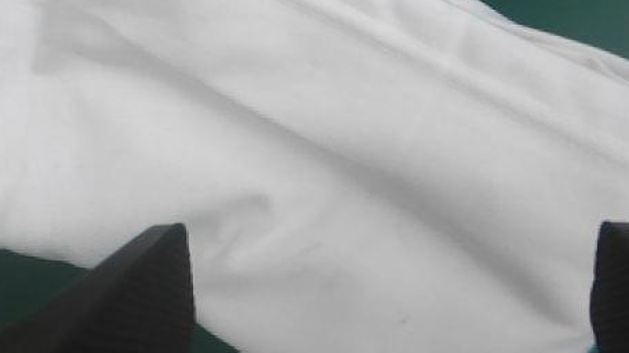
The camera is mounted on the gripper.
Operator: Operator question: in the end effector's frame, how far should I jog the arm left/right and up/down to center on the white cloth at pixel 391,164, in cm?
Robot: right by 0.2 cm and down by 3.7 cm
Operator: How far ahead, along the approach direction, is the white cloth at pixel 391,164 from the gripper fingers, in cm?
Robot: 11.6 cm
